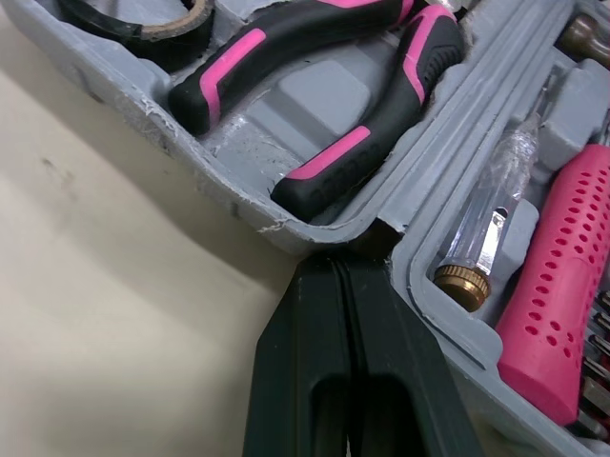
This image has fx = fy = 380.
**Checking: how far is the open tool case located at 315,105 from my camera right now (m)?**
0.11 m

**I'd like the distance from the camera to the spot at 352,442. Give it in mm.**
61 mm

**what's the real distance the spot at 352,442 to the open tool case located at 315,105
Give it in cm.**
8 cm

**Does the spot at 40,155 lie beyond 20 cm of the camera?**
no

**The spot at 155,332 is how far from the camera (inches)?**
3 in

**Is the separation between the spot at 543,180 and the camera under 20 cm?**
yes

